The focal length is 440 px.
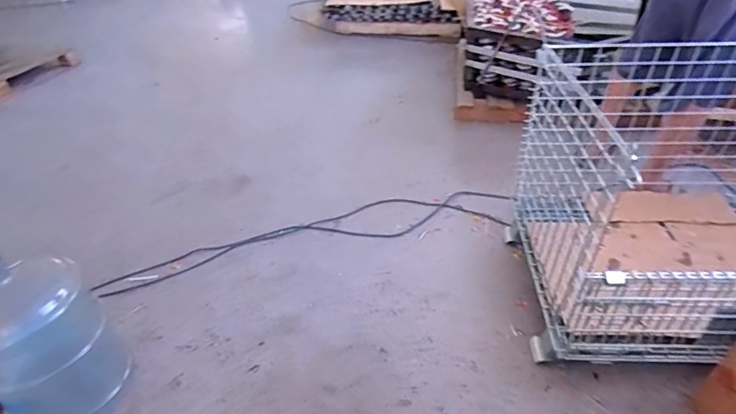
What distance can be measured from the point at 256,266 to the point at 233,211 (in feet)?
1.415

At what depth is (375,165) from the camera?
6.552 ft

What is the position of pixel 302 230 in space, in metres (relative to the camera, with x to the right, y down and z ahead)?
(-0.227, 0.083, 1.554)

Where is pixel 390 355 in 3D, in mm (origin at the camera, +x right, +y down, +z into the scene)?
(60, 387, 1154)

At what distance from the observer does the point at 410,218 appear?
1.565 metres

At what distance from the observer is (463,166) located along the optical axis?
80.64 inches

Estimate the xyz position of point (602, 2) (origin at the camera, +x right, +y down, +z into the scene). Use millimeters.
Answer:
(1155, -1007, 2157)

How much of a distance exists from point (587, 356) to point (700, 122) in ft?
2.529

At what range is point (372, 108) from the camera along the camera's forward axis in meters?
2.219

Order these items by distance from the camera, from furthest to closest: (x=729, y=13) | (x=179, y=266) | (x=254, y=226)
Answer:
1. (x=254, y=226)
2. (x=179, y=266)
3. (x=729, y=13)

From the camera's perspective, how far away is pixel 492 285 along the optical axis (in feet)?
4.296

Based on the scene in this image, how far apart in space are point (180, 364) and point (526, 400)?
2.856 ft

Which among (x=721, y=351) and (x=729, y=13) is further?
(x=729, y=13)

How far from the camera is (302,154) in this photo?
199.5cm

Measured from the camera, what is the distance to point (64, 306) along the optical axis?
3.026 feet

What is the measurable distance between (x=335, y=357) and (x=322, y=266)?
338 mm

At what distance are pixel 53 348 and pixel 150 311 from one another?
0.360m

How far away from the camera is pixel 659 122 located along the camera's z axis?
124.8cm

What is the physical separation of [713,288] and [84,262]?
175.4 centimetres

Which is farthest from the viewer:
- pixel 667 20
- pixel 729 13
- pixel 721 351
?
pixel 667 20

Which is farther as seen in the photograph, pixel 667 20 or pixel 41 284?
pixel 667 20

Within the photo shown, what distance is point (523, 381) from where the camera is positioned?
1.065 meters

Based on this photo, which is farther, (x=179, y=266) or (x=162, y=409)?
(x=179, y=266)
